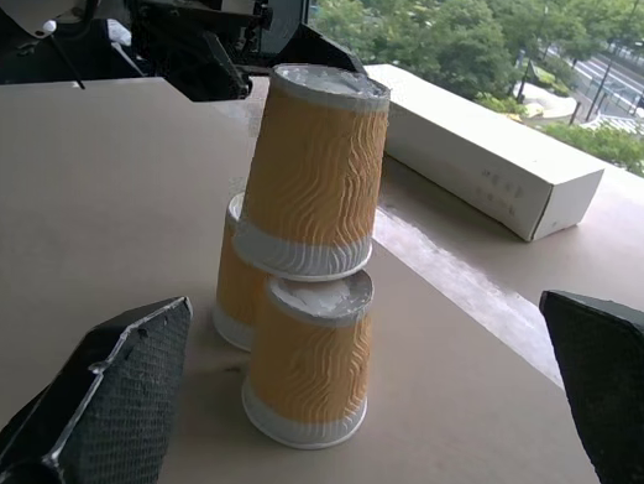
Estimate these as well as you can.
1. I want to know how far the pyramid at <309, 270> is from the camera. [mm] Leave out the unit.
230
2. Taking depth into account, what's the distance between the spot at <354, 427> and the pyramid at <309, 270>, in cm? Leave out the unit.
9.6
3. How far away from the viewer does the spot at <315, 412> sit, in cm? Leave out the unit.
24.9
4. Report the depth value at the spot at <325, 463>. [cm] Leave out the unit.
24.3
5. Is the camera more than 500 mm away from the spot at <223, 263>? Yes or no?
No
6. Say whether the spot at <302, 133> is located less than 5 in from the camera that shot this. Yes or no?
No
